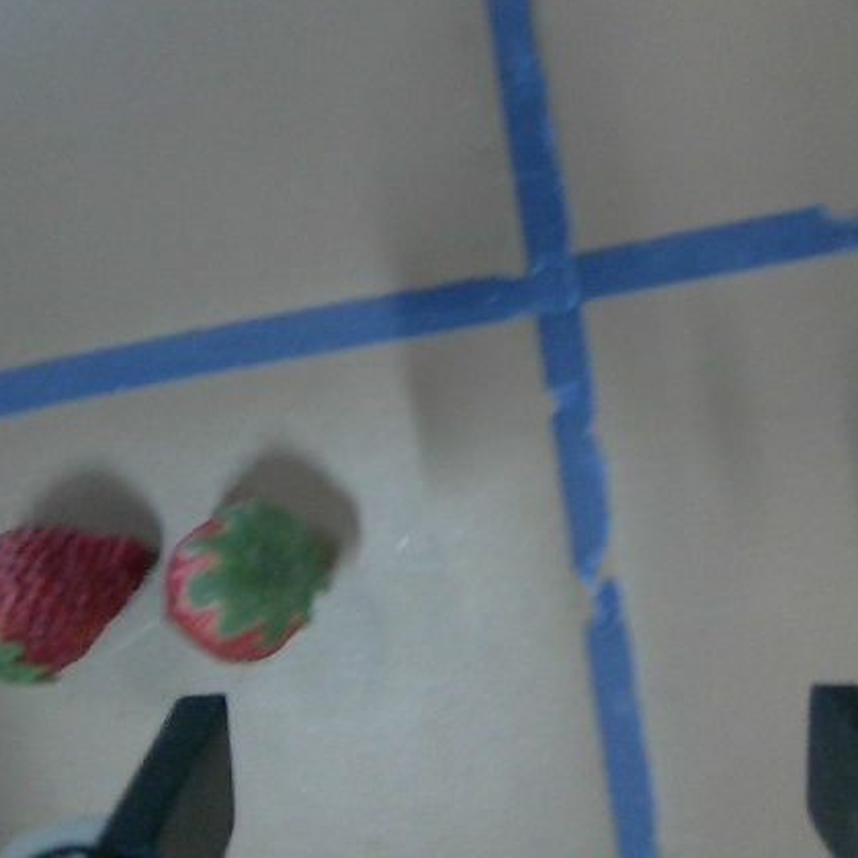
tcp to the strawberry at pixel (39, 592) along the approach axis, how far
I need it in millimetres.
33 millimetres

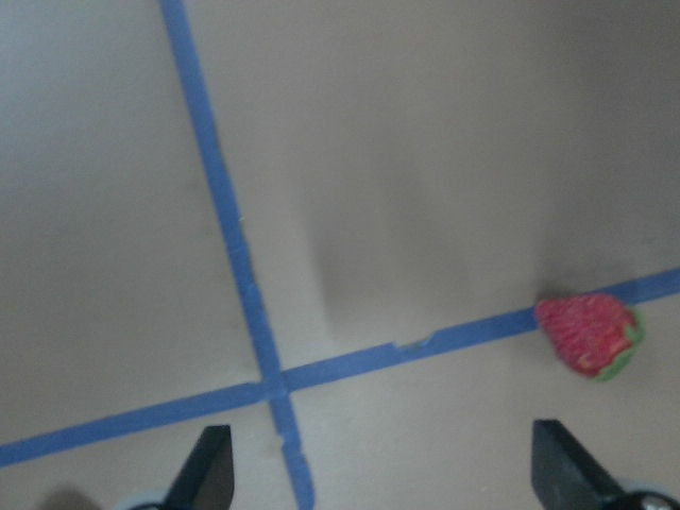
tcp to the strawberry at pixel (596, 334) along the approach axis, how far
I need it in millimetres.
21 millimetres

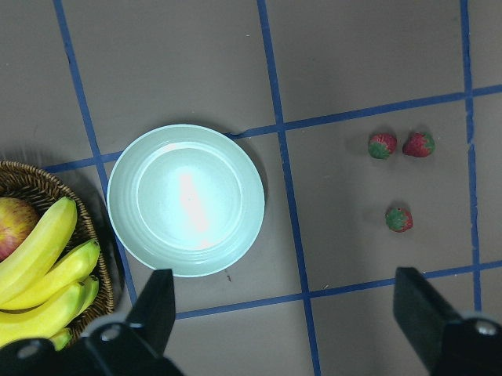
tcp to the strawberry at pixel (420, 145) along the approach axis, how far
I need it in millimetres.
298 millimetres

